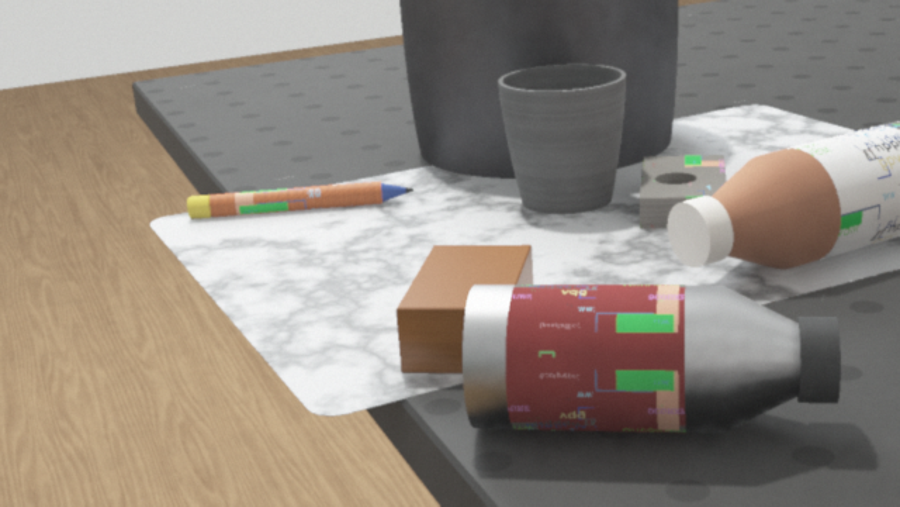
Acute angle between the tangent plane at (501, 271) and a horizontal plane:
0 deg
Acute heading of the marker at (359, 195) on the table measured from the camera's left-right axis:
3 deg
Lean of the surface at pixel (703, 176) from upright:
89 deg
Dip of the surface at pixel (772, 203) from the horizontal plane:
59 deg
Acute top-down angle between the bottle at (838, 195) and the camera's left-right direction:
29 deg
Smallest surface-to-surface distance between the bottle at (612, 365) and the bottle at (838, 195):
9.3 centimeters
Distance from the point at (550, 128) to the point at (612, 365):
26.8 centimeters
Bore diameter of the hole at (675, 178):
2.3 centimeters
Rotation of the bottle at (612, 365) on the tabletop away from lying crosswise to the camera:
10 deg
